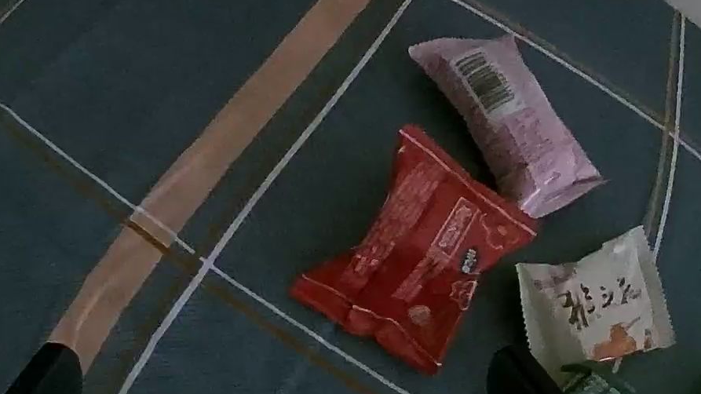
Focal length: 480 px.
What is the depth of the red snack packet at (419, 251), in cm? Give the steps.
Actual size ≈ 7.9 cm
Endpoints: (360, 335), (471, 178)
Apparent size = √((471 - 360)² + (335 - 178)²) = 192 px
Depth = focal length · actual size / apparent size = 480 · 7.9 / 192 = 19.8 cm
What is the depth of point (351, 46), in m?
0.257
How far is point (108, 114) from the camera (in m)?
0.244
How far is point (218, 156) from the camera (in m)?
0.233
